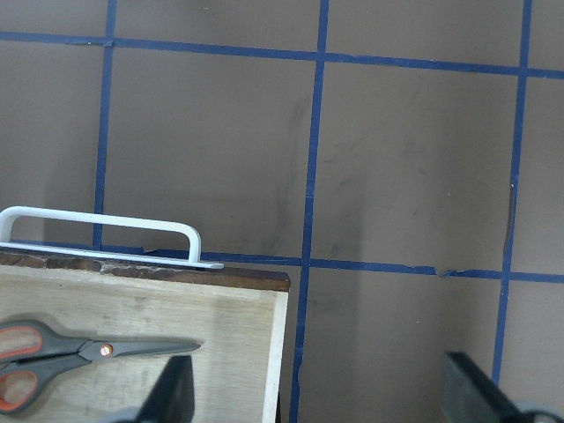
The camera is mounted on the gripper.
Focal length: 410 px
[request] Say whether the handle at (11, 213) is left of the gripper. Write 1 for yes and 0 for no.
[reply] 1
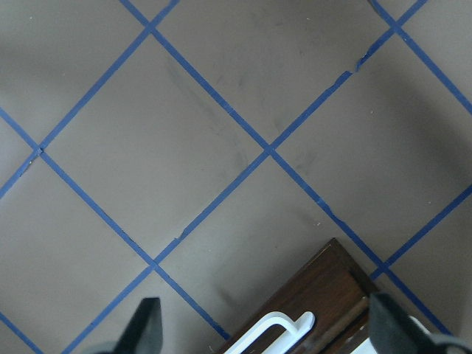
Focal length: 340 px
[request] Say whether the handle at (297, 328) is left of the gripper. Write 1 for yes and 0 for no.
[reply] 0
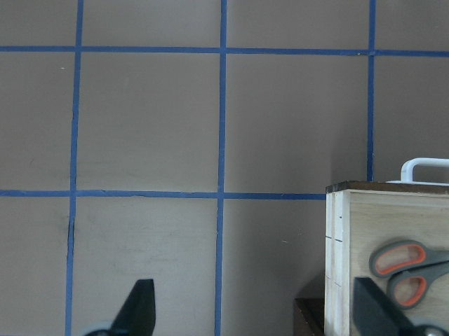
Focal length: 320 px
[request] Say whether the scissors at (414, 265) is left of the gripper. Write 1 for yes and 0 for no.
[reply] 0
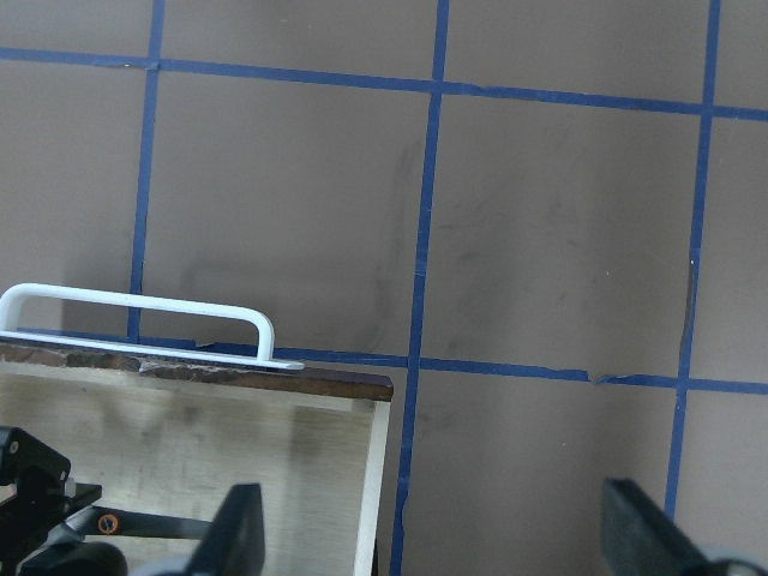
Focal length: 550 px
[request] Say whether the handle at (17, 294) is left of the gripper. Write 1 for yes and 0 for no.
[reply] 1
